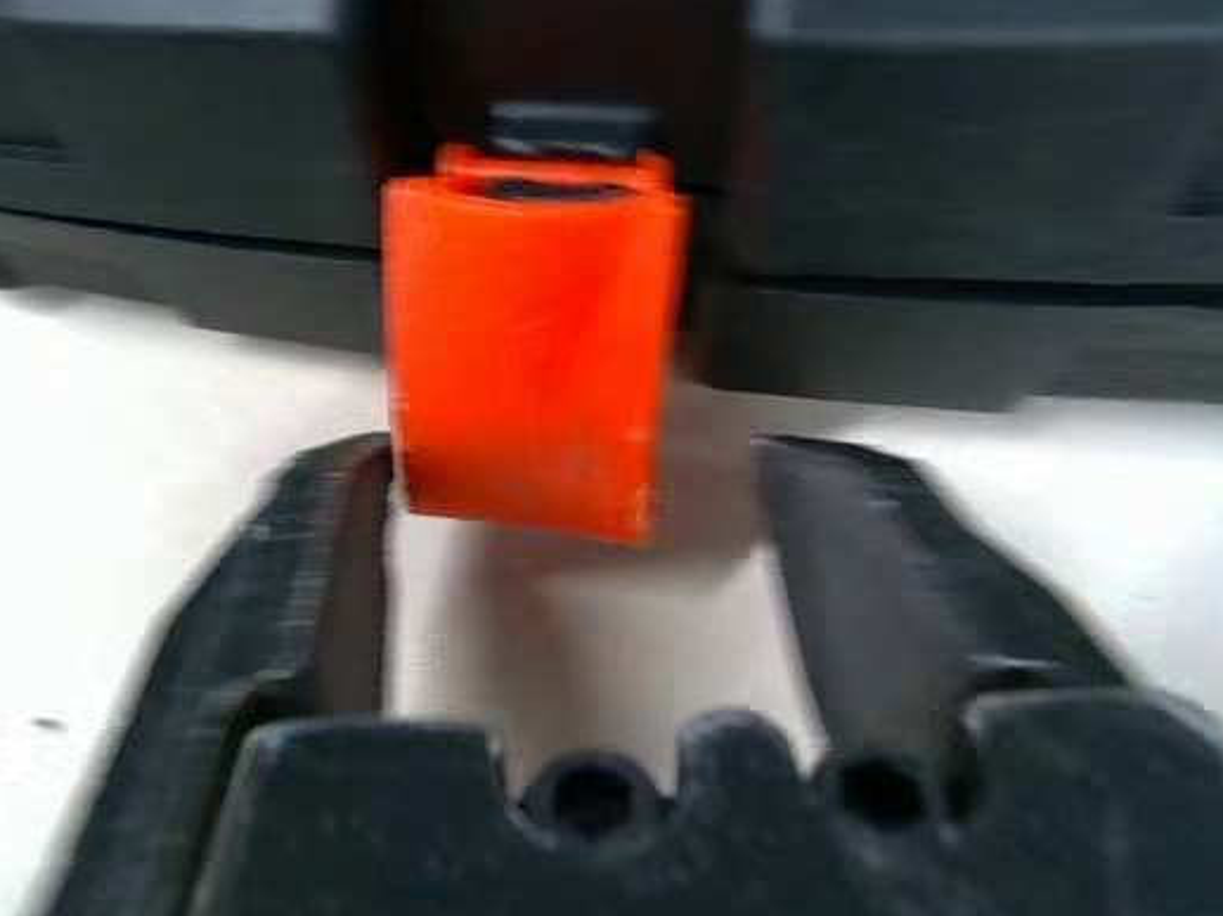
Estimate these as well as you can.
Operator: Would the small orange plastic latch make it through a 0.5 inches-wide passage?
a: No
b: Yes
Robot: a
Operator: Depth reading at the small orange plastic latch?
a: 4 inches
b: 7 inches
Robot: a
